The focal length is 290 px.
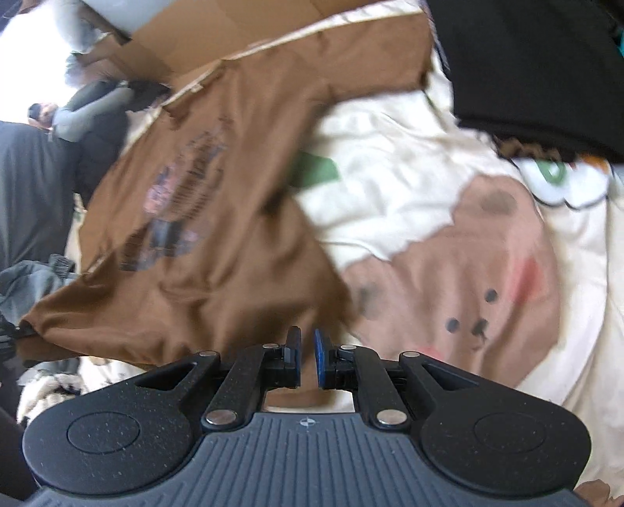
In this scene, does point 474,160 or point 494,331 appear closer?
point 494,331

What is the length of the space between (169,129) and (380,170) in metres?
0.469

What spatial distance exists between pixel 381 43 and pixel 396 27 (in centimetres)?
4.8

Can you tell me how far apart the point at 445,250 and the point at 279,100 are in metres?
0.304

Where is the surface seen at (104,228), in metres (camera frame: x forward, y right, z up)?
(0.512, -0.446, 0.075)

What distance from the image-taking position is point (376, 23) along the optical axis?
1.094 ft

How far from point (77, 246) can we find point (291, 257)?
69.3 cm

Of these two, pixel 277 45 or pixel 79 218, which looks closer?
pixel 277 45

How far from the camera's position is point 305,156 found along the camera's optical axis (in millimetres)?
322

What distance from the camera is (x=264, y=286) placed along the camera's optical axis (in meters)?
0.274

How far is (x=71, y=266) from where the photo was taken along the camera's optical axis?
57.1 cm

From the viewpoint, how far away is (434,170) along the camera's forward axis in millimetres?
249

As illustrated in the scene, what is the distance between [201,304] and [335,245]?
0.544ft

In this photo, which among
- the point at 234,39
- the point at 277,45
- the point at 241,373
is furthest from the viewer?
the point at 234,39

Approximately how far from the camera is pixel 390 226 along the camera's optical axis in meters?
0.256

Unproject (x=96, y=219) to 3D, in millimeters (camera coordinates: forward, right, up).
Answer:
(542, -501, 102)

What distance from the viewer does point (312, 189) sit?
0.988 ft

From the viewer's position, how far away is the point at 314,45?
387 mm

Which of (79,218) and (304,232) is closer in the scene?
(304,232)

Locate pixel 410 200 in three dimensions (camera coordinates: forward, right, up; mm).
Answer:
(254, 95, 58)

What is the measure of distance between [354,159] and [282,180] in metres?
0.087

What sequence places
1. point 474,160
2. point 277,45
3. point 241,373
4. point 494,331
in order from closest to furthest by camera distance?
point 241,373
point 494,331
point 474,160
point 277,45

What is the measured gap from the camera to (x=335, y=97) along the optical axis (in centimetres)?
32.4
